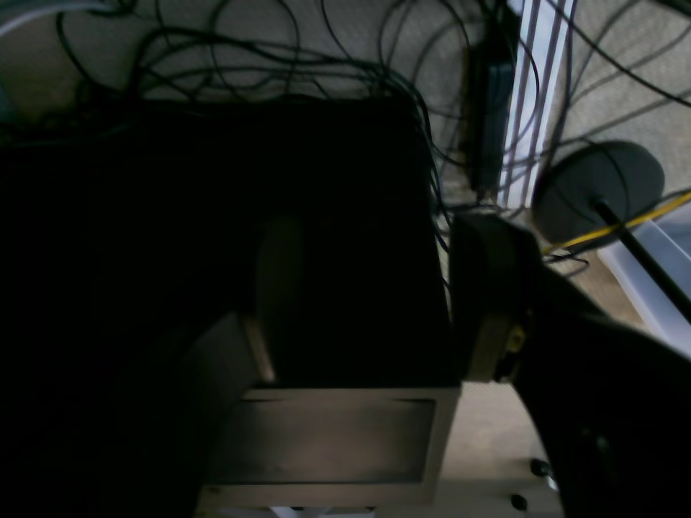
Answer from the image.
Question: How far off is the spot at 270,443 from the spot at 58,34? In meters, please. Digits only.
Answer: 0.628

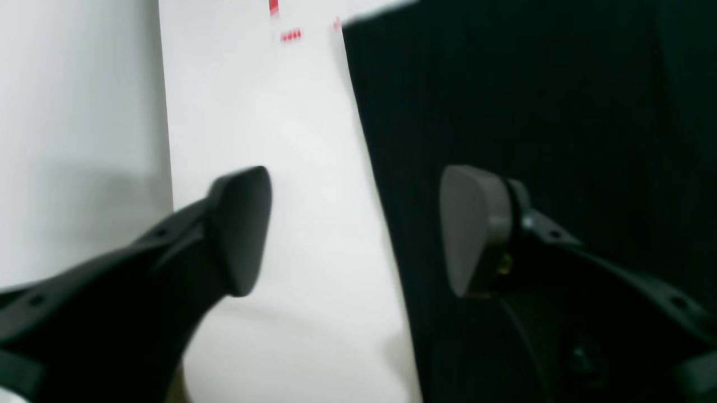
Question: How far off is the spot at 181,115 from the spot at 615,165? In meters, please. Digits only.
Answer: 0.386

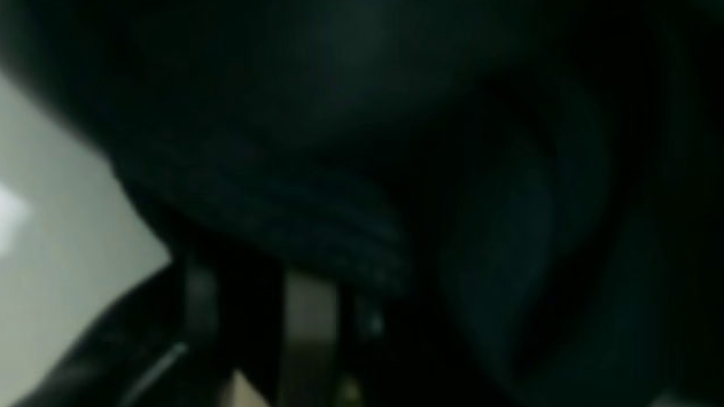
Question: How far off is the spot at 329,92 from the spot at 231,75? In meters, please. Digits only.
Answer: 0.019

